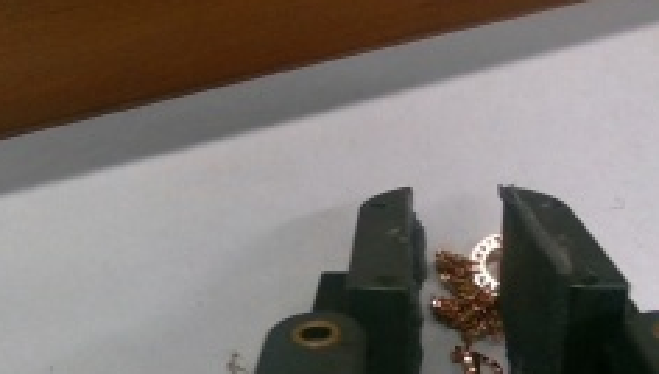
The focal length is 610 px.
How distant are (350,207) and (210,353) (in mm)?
38

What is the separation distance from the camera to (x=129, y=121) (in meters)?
0.131

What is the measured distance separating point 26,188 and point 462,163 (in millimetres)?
85

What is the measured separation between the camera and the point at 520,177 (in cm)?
12.4

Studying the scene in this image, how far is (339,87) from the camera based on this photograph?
0.452 feet

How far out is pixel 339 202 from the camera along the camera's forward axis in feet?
0.395

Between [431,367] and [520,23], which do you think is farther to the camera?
[520,23]

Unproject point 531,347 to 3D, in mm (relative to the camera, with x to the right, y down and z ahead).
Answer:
(28, 22, 79)

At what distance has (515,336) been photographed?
90mm

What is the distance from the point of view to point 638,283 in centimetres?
11.0

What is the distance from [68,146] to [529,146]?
95mm

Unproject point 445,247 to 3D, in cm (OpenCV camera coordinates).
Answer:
(2.3, 1.2, 11.4)

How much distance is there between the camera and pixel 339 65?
0.465 ft

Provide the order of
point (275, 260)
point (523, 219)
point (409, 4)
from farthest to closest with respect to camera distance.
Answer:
point (409, 4), point (275, 260), point (523, 219)

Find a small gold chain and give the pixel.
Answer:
[464,305]

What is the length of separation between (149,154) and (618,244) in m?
0.096

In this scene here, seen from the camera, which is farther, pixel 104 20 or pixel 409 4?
pixel 409 4

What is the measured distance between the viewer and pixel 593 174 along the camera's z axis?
0.411ft
